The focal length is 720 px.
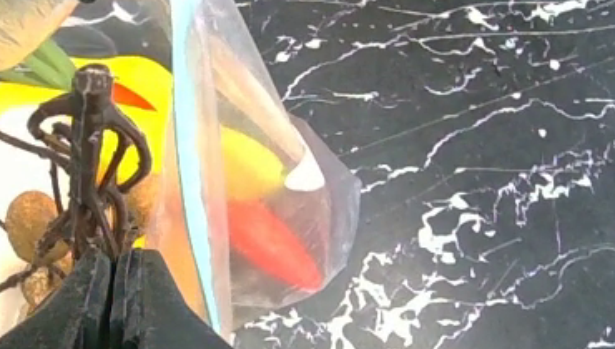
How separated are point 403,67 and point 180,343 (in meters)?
0.38

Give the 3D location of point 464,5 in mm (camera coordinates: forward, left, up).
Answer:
(480, -95, 105)

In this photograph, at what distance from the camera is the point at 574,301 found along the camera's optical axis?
0.43m

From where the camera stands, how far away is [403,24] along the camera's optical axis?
18.21 inches

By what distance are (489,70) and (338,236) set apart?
0.15 meters

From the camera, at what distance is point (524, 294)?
427 mm

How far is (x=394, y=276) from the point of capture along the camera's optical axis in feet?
1.34

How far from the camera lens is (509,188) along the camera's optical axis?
0.45m

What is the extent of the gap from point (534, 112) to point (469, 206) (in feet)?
0.26

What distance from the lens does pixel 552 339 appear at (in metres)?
0.42

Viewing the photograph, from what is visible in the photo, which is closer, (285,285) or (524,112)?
(285,285)

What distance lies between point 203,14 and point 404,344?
0.941 feet

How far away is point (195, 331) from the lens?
94 mm

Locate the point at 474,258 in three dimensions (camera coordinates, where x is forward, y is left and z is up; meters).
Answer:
(0.426, -0.089, -0.047)

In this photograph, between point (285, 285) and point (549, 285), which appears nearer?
point (285, 285)

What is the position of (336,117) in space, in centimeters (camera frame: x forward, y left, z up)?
(43.0, -1.5, 3.3)

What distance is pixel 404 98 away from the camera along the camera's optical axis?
44.7 cm

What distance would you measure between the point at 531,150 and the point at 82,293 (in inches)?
15.32

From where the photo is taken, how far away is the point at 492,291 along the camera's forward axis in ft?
1.39

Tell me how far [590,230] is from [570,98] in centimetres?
8.2
